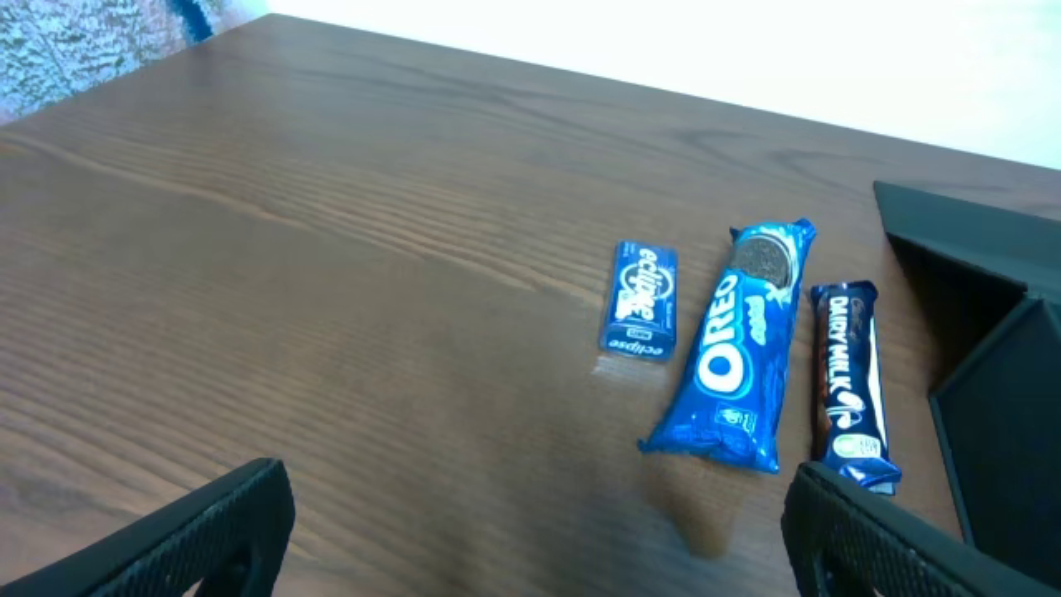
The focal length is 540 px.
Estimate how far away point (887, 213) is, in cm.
42.8
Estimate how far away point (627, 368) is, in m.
0.295
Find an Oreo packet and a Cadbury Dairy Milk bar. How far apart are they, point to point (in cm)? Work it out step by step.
Oreo packet: at (720, 422), depth ≈ 23.4 cm
Cadbury Dairy Milk bar: at (852, 428), depth ≈ 24.8 cm
Difference in the image plane ≈ 6.7 cm
Depth difference = 24.8 - 23.4 = 1.4 cm
Total distance = √(difference in the image plane² + depth difference²) = √(6.7² + 1.4²) = 6.8 cm
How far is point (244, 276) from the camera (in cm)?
32.5
